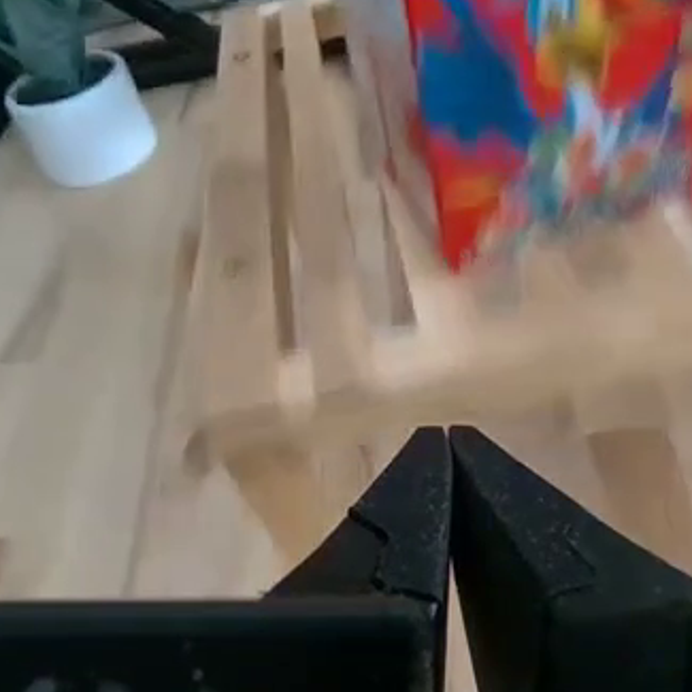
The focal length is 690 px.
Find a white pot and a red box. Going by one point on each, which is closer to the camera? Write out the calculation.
White pot: pixel (88, 133), depth ~ 54.4 cm
Red box: pixel (537, 54), depth ~ 14.4 cm
Compare the depths: 14.4 < 54.4
Closer: red box
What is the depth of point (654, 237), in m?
0.184
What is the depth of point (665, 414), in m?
0.343
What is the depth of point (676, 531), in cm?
30.1
